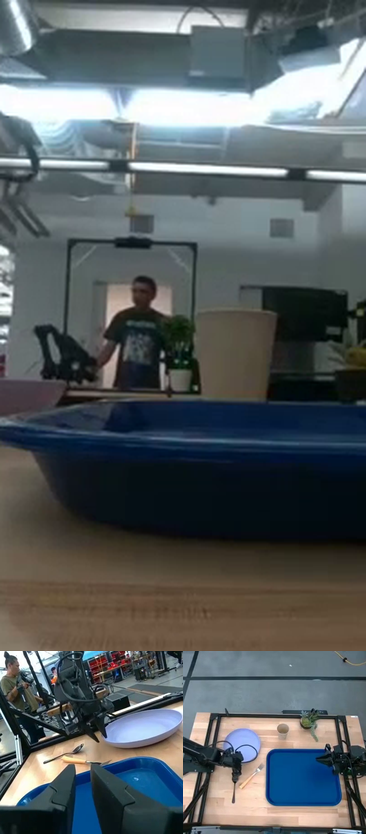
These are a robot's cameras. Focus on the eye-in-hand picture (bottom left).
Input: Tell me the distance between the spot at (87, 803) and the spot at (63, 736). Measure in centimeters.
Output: 46.2
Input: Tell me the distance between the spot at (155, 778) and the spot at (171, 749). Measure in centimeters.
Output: 12.1
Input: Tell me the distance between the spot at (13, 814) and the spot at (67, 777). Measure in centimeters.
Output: 4.9
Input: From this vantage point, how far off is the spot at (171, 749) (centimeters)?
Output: 43.9
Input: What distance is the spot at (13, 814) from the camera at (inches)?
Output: 1.2
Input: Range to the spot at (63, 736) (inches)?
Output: 30.2
